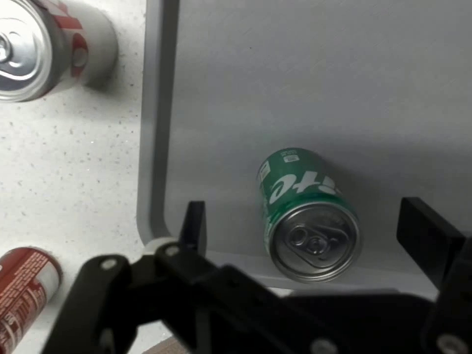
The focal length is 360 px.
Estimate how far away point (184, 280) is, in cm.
9.8
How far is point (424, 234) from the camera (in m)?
0.140
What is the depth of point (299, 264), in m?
0.208
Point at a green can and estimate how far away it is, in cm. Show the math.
Location: (308, 214)
Edges: (264, 219), (351, 209)
Apparent size = √((351 − 264)² + (219 − 209)²) = 88 px
Physical size ≈ 5.0 cm
Depth = focal length × physical size / apparent size = 360 × 5.0 / 88 = 20.5 cm
